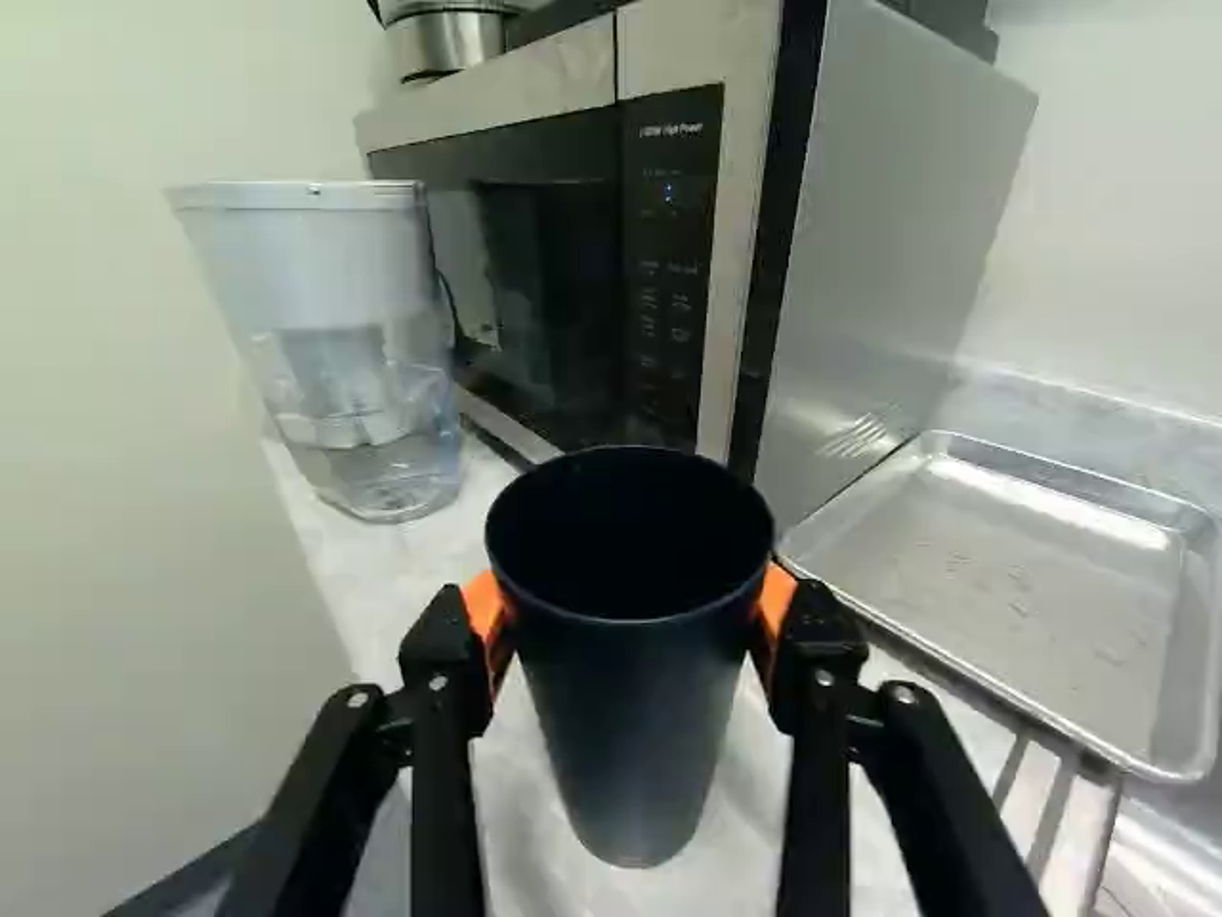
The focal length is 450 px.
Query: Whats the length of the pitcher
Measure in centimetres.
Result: about 25.5cm
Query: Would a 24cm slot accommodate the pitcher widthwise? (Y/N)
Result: Y
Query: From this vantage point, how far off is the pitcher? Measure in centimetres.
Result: about 31.7cm
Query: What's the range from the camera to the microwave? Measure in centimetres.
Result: about 21.6cm
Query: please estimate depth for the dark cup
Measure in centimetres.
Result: about 12.5cm
